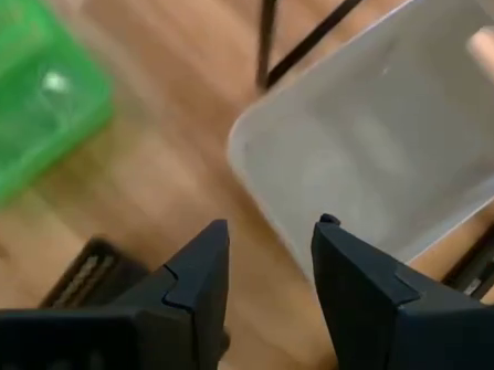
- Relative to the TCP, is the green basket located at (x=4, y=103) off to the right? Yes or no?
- no
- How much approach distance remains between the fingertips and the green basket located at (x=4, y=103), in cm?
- 20.0 centimeters
